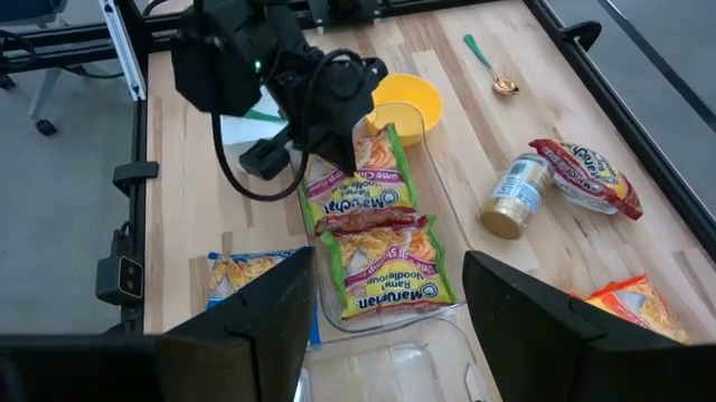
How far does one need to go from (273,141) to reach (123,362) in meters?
0.33

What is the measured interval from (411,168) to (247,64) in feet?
1.06

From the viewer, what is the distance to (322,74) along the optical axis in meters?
0.32

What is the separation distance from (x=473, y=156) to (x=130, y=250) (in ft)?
1.59

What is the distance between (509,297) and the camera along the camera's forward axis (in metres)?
0.08

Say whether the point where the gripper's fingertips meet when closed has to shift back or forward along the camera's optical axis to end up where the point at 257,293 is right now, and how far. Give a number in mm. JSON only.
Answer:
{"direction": "back", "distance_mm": 35}

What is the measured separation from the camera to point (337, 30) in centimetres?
67.3

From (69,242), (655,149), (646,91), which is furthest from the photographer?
(646,91)

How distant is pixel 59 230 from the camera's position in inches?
54.04

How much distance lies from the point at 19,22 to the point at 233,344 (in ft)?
6.04

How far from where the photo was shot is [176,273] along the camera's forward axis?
0.46m

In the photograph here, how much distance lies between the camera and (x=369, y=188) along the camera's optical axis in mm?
422

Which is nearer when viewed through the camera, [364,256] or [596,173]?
[364,256]

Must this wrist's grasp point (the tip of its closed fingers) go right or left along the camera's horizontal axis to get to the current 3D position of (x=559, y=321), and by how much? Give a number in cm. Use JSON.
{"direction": "right", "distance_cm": 2.5}

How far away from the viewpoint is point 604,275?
46.6 cm

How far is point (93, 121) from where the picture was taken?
1618 mm

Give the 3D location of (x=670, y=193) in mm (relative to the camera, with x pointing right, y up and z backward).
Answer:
(448, 12, -515)

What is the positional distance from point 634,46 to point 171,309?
2.50m

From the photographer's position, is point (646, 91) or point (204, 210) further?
point (646, 91)

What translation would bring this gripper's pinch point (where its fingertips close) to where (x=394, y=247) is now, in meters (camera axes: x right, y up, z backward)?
(0.031, -0.033, -0.310)

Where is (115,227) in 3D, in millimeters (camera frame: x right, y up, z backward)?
(-932, -96, -1383)

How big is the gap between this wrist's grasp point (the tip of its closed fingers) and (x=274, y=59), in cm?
25.8

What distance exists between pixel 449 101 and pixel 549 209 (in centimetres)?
23.2

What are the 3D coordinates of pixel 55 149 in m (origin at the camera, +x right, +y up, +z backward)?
(-1.302, 0.229, -1.543)

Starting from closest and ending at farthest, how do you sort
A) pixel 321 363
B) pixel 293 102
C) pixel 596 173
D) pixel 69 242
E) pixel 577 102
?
pixel 293 102 < pixel 321 363 < pixel 596 173 < pixel 577 102 < pixel 69 242

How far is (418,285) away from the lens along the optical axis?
1.324ft

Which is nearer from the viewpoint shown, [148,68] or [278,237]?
[278,237]
